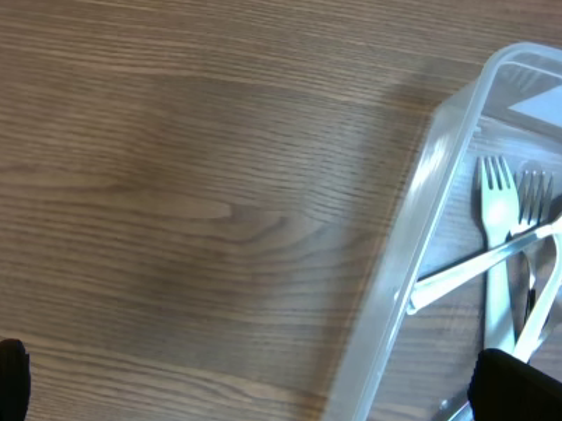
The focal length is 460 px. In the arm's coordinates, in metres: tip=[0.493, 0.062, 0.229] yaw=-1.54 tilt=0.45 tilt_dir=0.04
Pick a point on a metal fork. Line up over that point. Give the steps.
Metal fork: at (536, 181)
Spot straight below the gripper: (253, 248)
Offset right in the picture ≈ 0.204 m
Offset up in the picture ≈ 0.051 m
Picture right, in the arm's axes = (cos(yaw), sin(yaw)) = (cos(-1.54), sin(-1.54)) = (0.031, -1.000)
Picture up, in the arm's axes = (-sin(yaw), cos(yaw)) = (1.000, 0.031)
Move = offset right × picture right + offset up × picture up = 0.204 × (0.031, -1.000) + 0.051 × (1.000, 0.031) = (0.057, -0.202) m
Target = tip + move = (0.493, 0.062) + (0.057, -0.202) = (0.550, -0.140) m
Distance to move = √(0.057² + (-0.202)²) = 0.210 m
Already lined up (within 0.02 m)? 0.210 ≥ 0.02, so no
